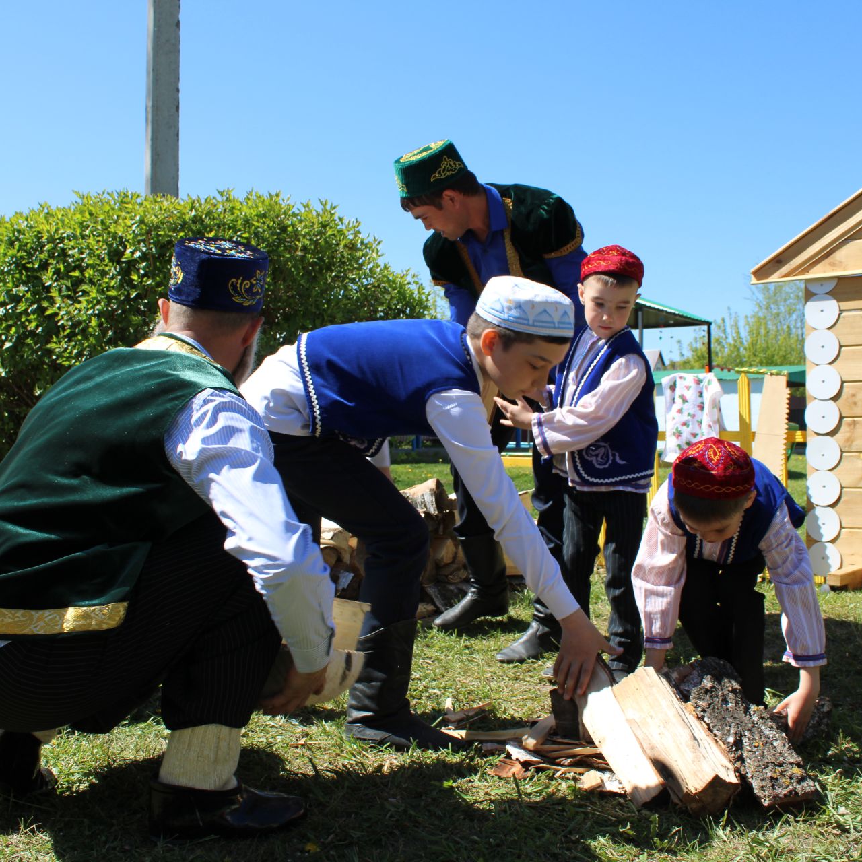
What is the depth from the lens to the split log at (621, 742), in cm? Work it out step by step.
Opposite edges: (591, 677), (653, 799)
True span across the line of sight ≈ 34.7 cm
Span in pixels = √((653 - 591)² + (799 - 677)²) = 137 px
Focal length ≈ 900 px
Distance from the camera = focal length × true span / span in pixels = 900 × 34.7 / 137 = 228.0 cm
